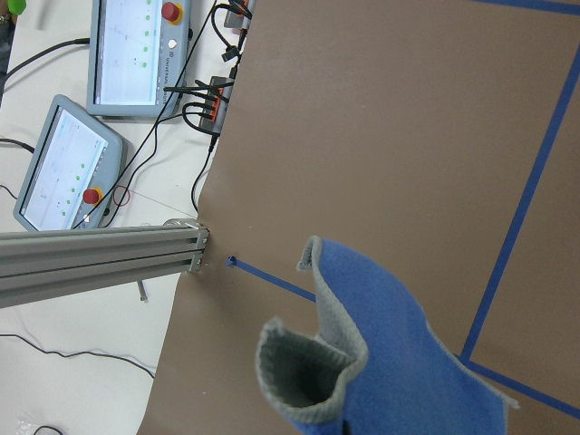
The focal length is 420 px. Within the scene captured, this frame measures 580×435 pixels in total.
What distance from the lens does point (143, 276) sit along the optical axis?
1.702ft

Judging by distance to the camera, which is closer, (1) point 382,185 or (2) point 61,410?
(1) point 382,185

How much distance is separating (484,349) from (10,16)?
3.859 ft

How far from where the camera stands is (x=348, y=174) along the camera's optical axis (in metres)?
0.528

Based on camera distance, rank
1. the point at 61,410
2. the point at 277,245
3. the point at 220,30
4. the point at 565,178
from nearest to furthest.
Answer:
the point at 565,178 → the point at 277,245 → the point at 220,30 → the point at 61,410

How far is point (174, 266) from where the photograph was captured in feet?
1.874

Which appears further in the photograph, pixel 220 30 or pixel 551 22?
pixel 220 30

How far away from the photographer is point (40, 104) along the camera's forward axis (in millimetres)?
920

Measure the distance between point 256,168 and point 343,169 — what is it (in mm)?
126

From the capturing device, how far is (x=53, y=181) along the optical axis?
0.866 metres

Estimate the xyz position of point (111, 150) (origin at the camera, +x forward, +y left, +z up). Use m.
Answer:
(0.796, 0.342, 0.124)

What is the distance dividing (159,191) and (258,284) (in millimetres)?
318

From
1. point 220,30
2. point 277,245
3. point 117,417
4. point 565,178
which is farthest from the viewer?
point 117,417

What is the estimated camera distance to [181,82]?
73.1cm

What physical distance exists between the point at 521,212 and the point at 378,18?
28.2 centimetres

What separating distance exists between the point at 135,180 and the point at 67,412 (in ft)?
1.770

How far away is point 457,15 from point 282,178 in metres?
0.281

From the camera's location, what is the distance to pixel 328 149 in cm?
53.9

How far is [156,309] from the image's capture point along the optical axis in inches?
31.29

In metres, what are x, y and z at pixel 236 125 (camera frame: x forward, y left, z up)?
(0.594, 0.077, 0.129)

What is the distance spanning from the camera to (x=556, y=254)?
43.5 cm

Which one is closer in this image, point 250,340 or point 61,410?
point 250,340

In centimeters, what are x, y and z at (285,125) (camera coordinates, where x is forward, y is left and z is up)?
(56.3, 0.7, 12.2)
